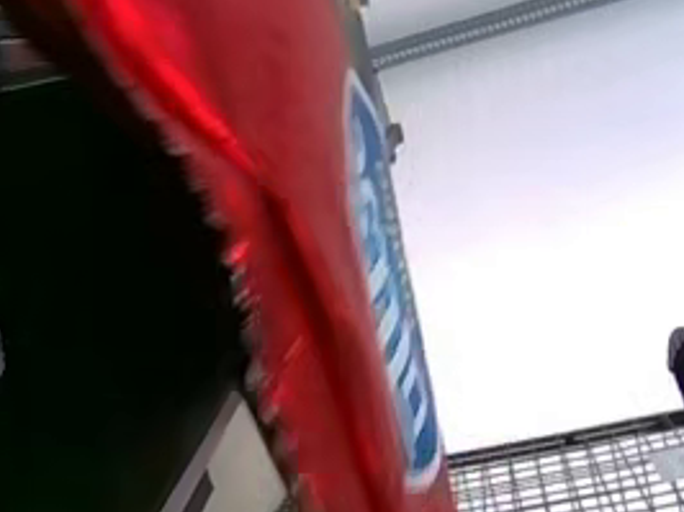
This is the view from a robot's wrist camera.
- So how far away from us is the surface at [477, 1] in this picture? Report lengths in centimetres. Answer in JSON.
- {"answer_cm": 84}
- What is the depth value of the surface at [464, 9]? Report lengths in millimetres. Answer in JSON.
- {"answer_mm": 845}
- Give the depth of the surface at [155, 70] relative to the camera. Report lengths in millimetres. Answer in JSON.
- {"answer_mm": 72}
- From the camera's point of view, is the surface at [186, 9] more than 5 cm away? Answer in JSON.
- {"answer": true}
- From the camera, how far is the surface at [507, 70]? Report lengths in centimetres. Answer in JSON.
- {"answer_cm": 84}
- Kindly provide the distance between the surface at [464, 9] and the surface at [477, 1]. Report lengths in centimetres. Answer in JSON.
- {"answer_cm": 1}
